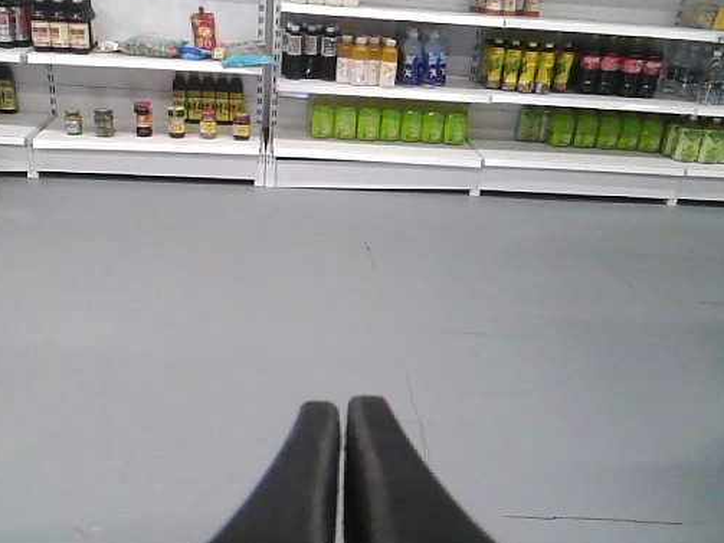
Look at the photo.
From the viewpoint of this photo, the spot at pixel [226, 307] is 2.0 m away.
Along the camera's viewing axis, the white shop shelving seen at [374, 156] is 3.0 m out.
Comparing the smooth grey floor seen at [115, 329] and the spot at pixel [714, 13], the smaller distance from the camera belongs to the smooth grey floor seen at [115, 329].
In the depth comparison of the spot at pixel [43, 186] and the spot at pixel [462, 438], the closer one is the spot at pixel [462, 438].
